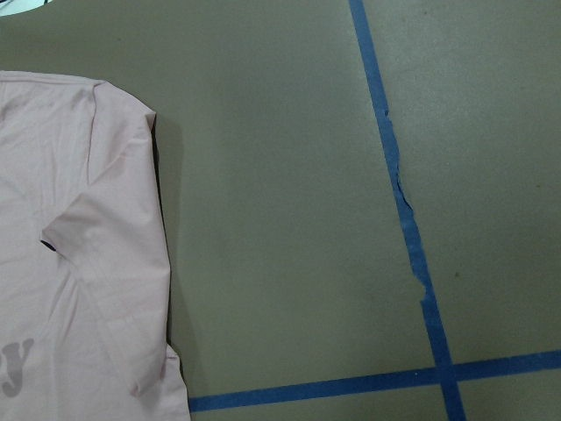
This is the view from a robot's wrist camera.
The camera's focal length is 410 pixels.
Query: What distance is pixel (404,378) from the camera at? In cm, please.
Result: Looks like 25.5 centimeters.
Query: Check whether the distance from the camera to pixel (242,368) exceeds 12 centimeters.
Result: Yes
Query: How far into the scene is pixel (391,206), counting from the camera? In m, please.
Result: About 0.278 meters from the camera.
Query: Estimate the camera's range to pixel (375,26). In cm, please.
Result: Roughly 30.7 centimeters from the viewpoint.
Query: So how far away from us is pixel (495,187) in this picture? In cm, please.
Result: Around 26.0 centimeters.
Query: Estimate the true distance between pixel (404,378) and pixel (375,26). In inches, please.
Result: Roughly 9.8 inches.
